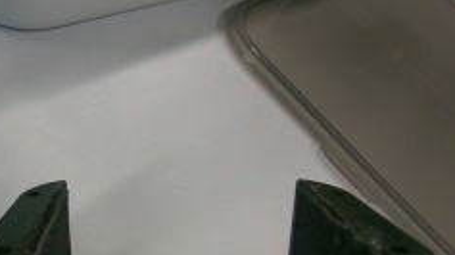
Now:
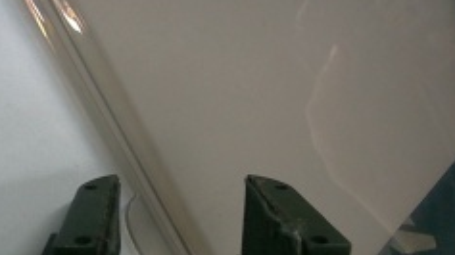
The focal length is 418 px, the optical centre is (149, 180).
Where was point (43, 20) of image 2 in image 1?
moved
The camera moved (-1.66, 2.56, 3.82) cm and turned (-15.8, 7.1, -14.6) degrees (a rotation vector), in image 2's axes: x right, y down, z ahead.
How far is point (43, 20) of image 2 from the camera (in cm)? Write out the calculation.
Same point in image 1: it moved, so can't triangulate
Depth by eye ≈ 9.4 cm
